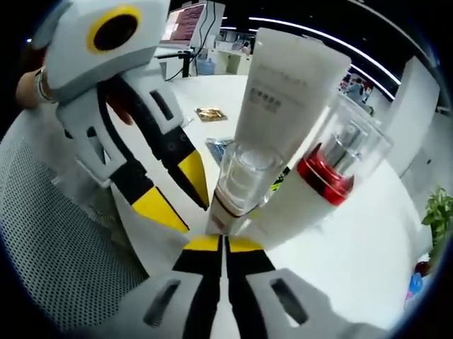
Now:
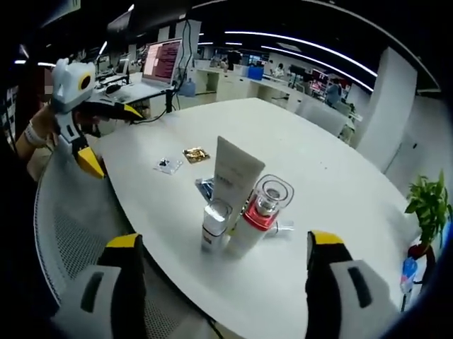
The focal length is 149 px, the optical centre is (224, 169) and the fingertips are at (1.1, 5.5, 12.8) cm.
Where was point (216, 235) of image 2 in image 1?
[239, 214]
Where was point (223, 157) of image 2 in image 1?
[268, 53]
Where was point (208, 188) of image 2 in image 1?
[222, 151]
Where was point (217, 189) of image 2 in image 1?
[247, 119]
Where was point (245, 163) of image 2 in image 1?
[312, 58]
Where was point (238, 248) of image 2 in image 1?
[264, 239]
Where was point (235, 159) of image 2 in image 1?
[292, 53]
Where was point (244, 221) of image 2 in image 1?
[298, 180]
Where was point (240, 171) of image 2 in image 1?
[300, 76]
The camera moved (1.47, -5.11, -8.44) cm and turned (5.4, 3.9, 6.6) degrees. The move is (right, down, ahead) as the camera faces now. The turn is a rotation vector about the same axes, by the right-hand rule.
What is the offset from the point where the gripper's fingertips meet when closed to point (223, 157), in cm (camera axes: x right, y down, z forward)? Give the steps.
Same point in image 1: (268, 53)
Lens distortion: too large to triangulate
Estimated depth: about 16.1 cm
Right of the camera = (x - centre x) * depth / focal length = (223 - 224) * 16.1 / 149 = -0.1 cm
Down from the camera = (y - centre y) * depth / focal length = (157 - 169) * 16.1 / 149 = -1.3 cm
Offset = (right, down, depth) - fingertips = (-0.1, -1.3, 16.1) - (1.1, 5.5, 12.8) = (-1.2, -6.8, 3.3) cm
Between the fingers? no
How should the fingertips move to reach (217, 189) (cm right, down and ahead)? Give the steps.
Same point in image 1: (247, 119)
Lens distortion: small
With the camera's turn undone = (247, 119) rotated by (-5.4, -3.9, -6.6) degrees = (231, 133)
Shift in y = 133 - 189 = -56 px
Pixels from centre = 133 - 169 = -36 px
Depth = (focal length * move down - pixels from centre * move ahead) / shift = (149 * (-5.11) - (-36) * (-8.44)) / (-56) = (-761.39 - 303.84) / (-56) = -1065.23 / (-56) = 19.0 cm
Right of the camera = (x - centre x) * depth / focal length = (217 - 224) * 19.0 / 149 = -0.9 cm
Down from the camera = (y - centre y) * depth / focal length = (189 - 169) * 19.0 / 149 = 2.6 cm
Offset = (right, down, depth) - fingertips = (-0.9, 2.6, 19.0) - (1.1, 5.5, 12.8) = (-2.0, -2.9, 6.2) cm
Between the fingers? no
